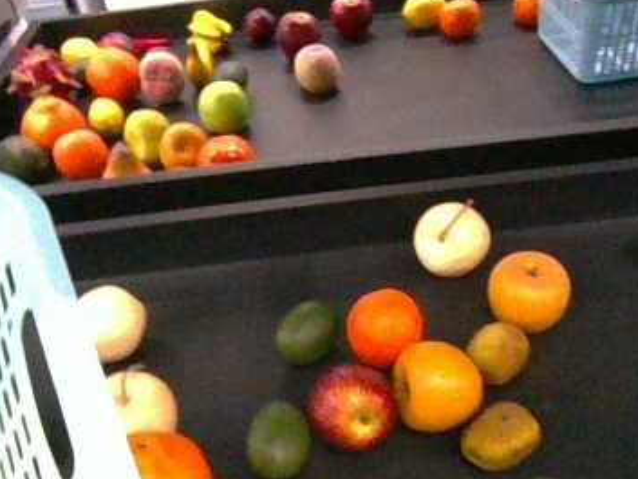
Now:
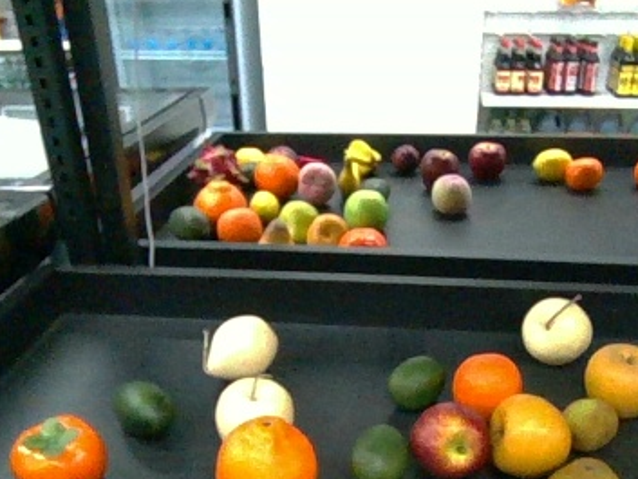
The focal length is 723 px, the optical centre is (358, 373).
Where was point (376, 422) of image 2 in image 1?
[269, 394]
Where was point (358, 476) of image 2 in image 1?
[259, 469]
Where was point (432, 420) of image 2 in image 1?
[330, 394]
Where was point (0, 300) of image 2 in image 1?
out of view
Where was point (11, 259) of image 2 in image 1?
out of view
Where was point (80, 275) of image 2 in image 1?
out of view
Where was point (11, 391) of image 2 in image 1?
out of view
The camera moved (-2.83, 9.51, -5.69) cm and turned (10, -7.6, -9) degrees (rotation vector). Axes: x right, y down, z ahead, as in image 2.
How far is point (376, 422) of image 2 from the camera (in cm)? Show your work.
Same point in image 1: (269, 394)
Lens distortion: small
Corrected for the turn = (269, 394) rotated by (-10, 7.6, 9) degrees = (352, 514)
Shift in y = 514 - 422 = 92 px
Pixels from centre = 514 - 373 = 141 px
Depth = (focal length * move down - pixels from centre * move ahead) / shift = (723 * 9.51 - 141 * (-5.69)) / 92 = (6875.73 - (-802.29)) / 92 = 7678.02 / 92 = 83.5 cm
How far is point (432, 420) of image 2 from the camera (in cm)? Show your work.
Same point in image 1: (330, 394)
Lens distortion: small
Corrected for the turn = (330, 394) rotated by (-10, 7.6, 9) degrees = (413, 525)
Shift in y = 525 - 420 = 105 px
Pixels from centre = 525 - 373 = 152 px
Depth = (focal length * move down - pixels from centre * move ahead) / shift = (723 * 9.51 - 152 * (-5.69)) / 105 = (6875.73 - (-864.88)) / 105 = 7740.61 / 105 = 73.7 cm
